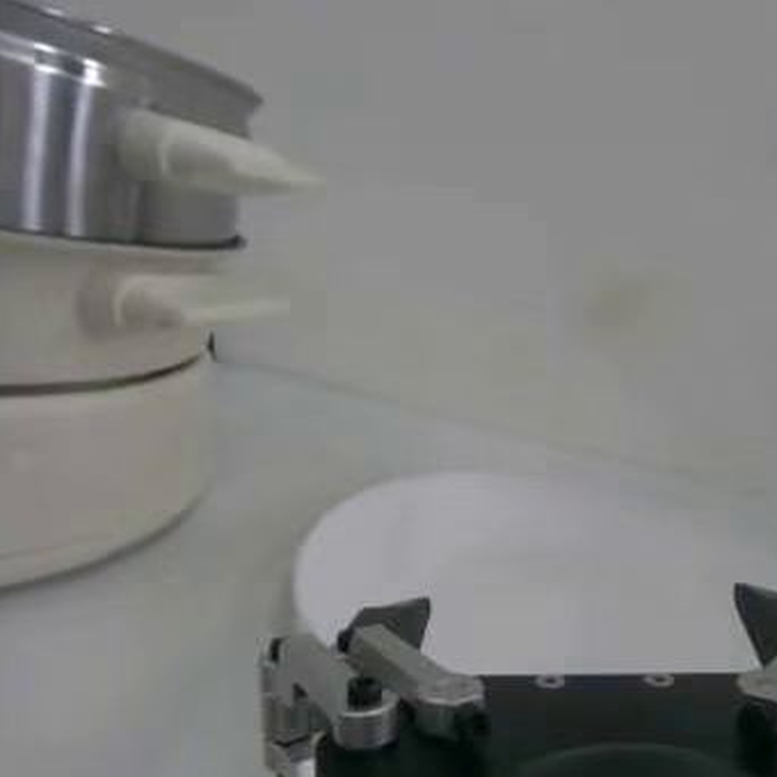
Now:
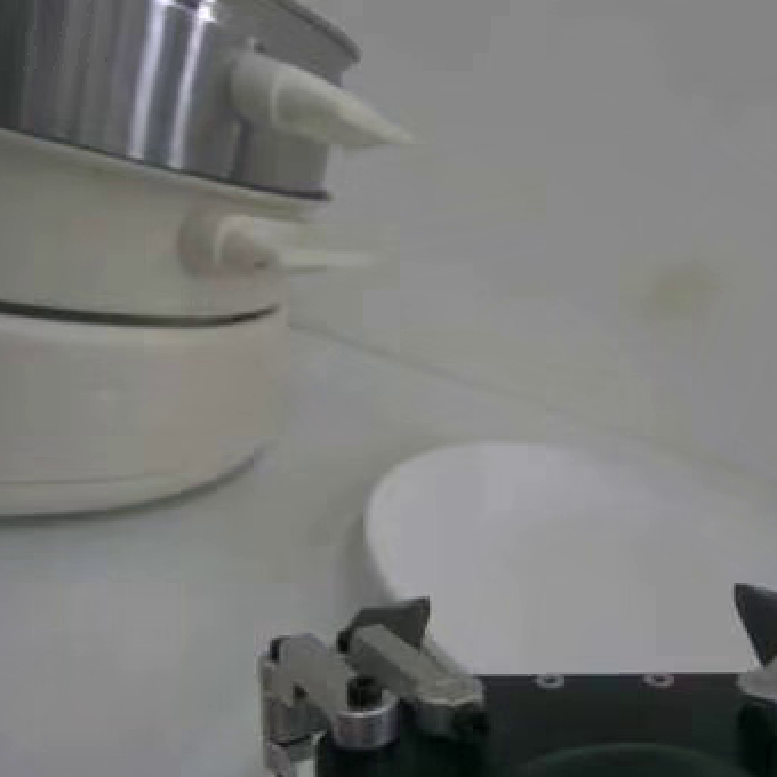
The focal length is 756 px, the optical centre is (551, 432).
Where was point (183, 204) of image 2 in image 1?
[82, 269]
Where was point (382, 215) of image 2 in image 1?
[316, 251]
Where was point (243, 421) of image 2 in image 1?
[171, 478]
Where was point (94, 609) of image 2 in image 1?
[15, 688]
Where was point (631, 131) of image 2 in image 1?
[559, 153]
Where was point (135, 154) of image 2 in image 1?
[28, 225]
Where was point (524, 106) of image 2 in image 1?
[450, 134]
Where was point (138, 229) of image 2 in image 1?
[37, 300]
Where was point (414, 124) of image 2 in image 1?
[342, 158]
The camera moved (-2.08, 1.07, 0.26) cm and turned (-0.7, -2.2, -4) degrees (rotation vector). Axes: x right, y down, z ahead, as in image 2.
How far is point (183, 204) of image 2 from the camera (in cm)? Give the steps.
In image 1: (82, 269)
Lens distortion: small
Without the rotation = (82, 269) rotated by (0.7, 2.2, 4) degrees = (132, 232)
Disparity in x = 132 − 183 = -51 px
Pixels from centre = 132 − 551 = -419 px
Depth = (focal length × move right − pixels from centre × move ahead) ÷ disparity = (756 × (-2.08) − (-419) × 0.26) ÷ (-51) = (-1572.48 − (-108.94)) ÷ (-51) = -1463.54 ÷ (-51) = 28.7 cm
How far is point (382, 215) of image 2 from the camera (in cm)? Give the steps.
In image 1: (316, 251)
Lens distortion: small
Without the rotation = (316, 251) rotated by (0.7, 2.2, 4) degrees = (360, 228)
Disparity in x = 360 − 382 = -22 px
Pixels from centre = 360 − 551 = -191 px
Depth = (focal length × move right − pixels from centre × move ahead) ÷ disparity = (756 × (-2.08) − (-191) × 0.26) ÷ (-22) = (-1572.48 − (-49.66)) ÷ (-22) = -1522.82 ÷ (-22) = 69.2 cm
